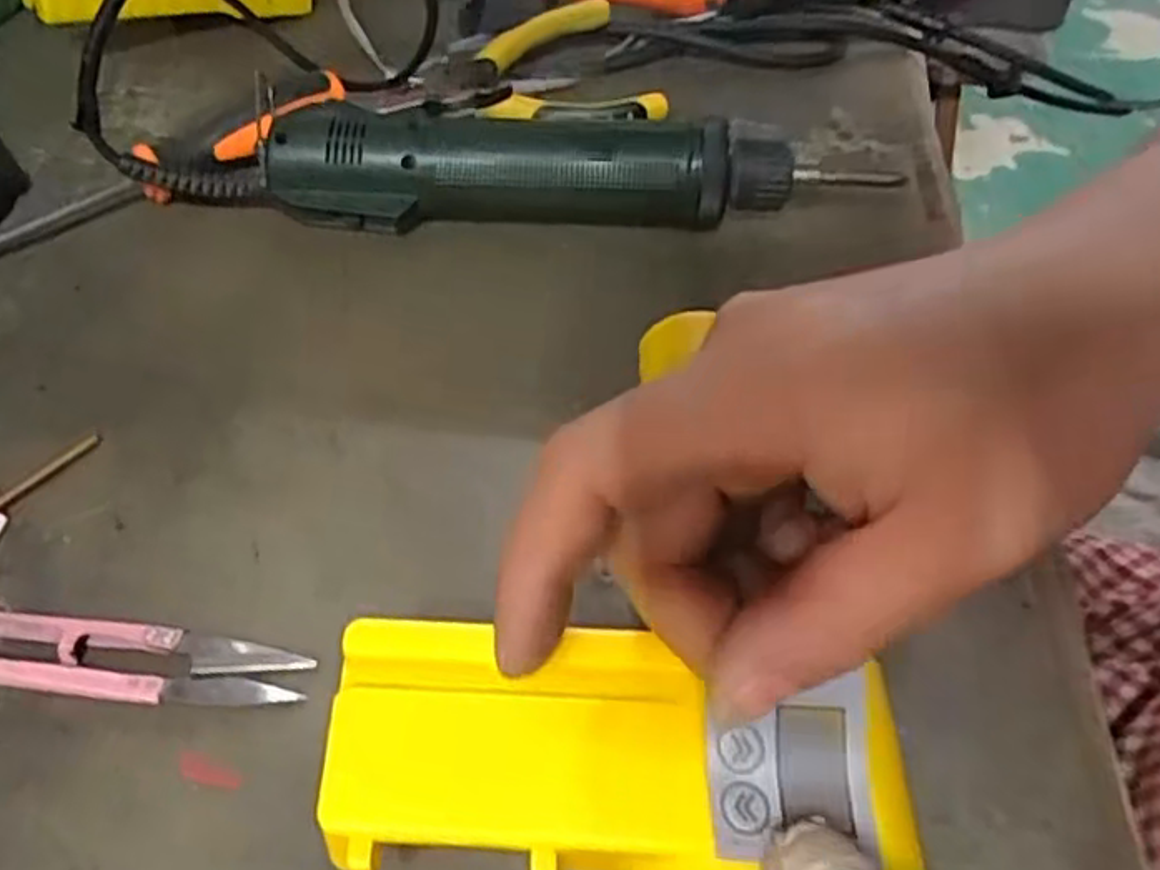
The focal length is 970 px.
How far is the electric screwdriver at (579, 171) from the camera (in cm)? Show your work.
Opposite edges: (263, 151), (902, 184)
Real size parallel to the image plane ≈ 26.3 cm
Size in pixels = √((902 − 263)² + (184 − 151)²) = 640 px
Distance from the camera = focal length × real size ÷ size in pixels = 970 × 26.3 ÷ 640 = 39.9 cm
